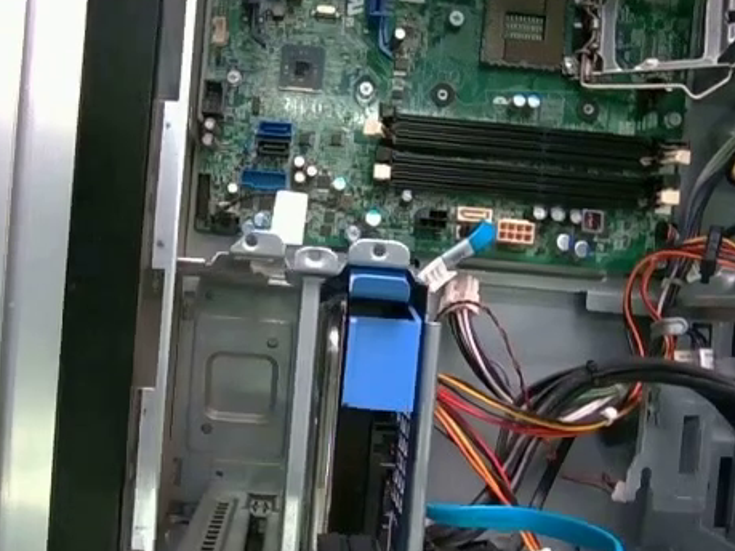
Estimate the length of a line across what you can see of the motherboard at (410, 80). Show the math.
Real span ≈ 25.0 cm
Endpoints: (204, 65), (686, 101)
Span in pixels = √((686 - 204)² + (101 - 65)²) = 483 px
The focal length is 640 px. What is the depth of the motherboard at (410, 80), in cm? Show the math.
Depth = focal length × real span / span in pixels = 640 × 25.0 / 483 = 33.1 cm
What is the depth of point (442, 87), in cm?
32.5
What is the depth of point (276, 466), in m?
0.34
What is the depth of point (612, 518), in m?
0.35
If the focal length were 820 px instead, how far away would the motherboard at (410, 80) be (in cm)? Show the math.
Depth = focal length × real span / span in pixels = 820 × 25.0 / 483 = 42.4 cm
